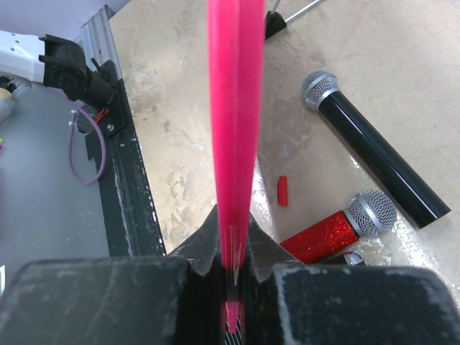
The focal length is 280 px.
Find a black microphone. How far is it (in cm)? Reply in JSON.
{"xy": [410, 190], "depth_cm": 29.6}
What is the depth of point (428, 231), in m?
0.304
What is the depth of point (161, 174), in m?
0.498
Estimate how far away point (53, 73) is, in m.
0.486
